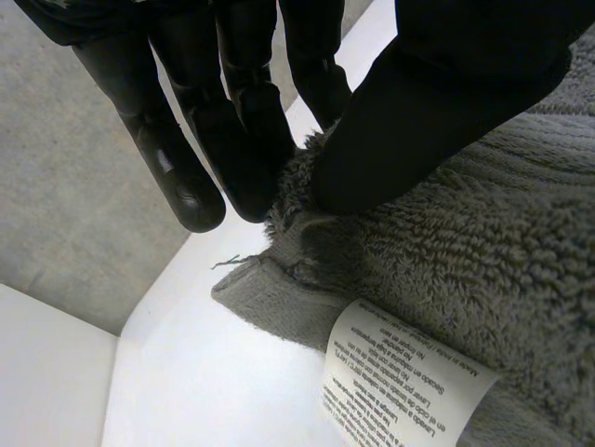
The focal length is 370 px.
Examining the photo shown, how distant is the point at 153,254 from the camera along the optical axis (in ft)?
1.854

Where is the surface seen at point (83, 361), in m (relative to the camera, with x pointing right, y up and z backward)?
(-0.275, -0.172, -0.462)

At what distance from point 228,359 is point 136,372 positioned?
19.9 centimetres

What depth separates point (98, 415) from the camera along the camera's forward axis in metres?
0.400

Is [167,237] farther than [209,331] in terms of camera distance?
Yes

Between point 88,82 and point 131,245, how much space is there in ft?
0.759

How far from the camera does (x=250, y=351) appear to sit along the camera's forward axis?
0.260 metres

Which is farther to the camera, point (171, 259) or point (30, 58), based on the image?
point (171, 259)

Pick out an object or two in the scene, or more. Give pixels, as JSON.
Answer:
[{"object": "label", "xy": [400, 386]}]

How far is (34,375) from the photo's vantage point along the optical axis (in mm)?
395

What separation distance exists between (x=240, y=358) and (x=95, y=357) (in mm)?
326

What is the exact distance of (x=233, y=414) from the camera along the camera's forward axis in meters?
0.231

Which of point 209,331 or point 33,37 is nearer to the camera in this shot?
point 209,331

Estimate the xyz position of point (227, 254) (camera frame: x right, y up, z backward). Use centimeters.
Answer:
(-7.9, -3.1, -40.6)

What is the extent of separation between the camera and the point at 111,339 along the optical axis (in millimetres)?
540

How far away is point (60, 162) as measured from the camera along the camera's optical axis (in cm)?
48.8

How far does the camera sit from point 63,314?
52.0 centimetres

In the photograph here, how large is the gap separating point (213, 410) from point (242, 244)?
6.95 inches
